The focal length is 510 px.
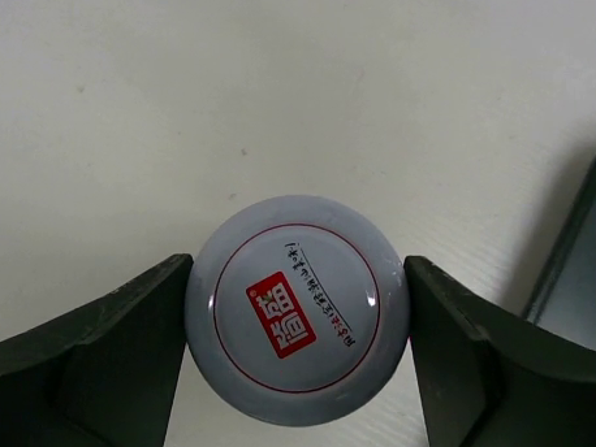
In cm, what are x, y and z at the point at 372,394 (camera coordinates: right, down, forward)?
(2.0, 4.5, 13.5)

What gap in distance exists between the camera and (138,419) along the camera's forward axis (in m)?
0.107

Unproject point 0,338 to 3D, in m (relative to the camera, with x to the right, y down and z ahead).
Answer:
(-0.148, 0.057, 0.257)

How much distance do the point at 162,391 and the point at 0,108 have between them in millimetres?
230

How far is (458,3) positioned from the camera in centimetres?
28.7

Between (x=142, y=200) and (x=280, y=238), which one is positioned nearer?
(x=280, y=238)

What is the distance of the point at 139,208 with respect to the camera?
0.878 ft

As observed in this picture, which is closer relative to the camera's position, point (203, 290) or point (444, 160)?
point (203, 290)

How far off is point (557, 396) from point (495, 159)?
9.18 inches

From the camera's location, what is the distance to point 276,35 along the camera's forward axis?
0.285 meters

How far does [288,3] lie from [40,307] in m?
0.212

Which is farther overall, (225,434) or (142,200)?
(142,200)

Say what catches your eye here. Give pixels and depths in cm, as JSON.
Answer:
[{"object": "red-marked white lid", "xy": [299, 311], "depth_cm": 13.4}]

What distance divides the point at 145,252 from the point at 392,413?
0.484 feet

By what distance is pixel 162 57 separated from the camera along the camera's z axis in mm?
284

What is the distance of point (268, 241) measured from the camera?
0.446ft

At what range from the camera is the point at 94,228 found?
0.874ft

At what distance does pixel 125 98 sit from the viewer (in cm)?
28.0
